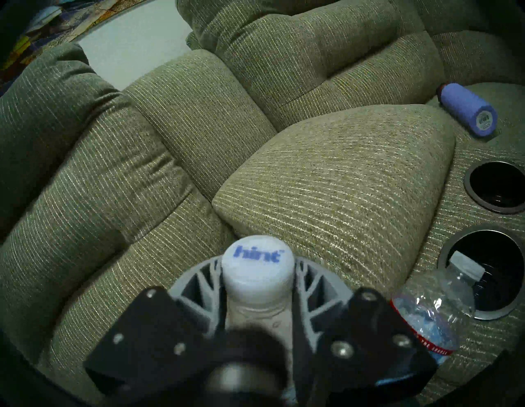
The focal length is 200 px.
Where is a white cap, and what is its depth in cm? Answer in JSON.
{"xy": [257, 263], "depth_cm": 10.0}
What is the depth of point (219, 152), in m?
0.49
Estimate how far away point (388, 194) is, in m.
0.18
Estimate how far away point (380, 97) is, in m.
0.49
